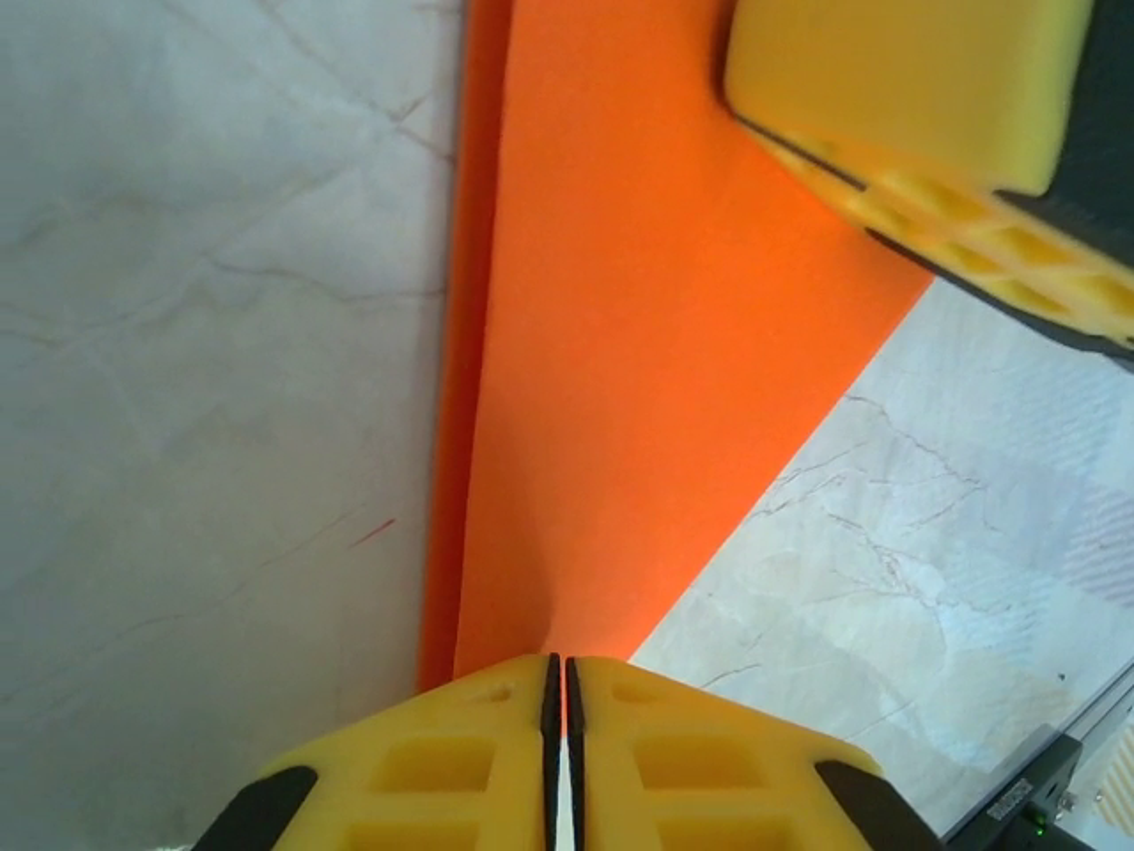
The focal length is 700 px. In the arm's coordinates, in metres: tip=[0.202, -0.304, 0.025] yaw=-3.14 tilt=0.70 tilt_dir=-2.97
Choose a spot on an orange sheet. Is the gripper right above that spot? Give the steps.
Orange sheet: at (686, 311)
Going straight down, the gripper lands at: (524, 660)
Offset right in the image ≈ 0.028 m
Offset up in the image ≈ 0.047 m
Image right, in the arm's axes = (cos(yaw), sin(yaw)) = (cos(-3.14), sin(-3.14)) = (-1.000, -0.002)
Image up, in the arm's axes = (-sin(yaw), cos(yaw)) = (0.002, -1.000)
Move = offset right · image right + offset up · image up = 0.028 · (-1.000, -0.002) + 0.047 · (0.002, -1.000) = (-0.028, -0.047) m
New position = tip + move = (0.202, -0.304) + (-0.028, -0.047) = (0.174, -0.351) m
Length of the move = √((-0.028)² + (-0.047)²) = 0.055 m
Lined up (within 0.02 m)? 0.055 ≥ 0.02, so no
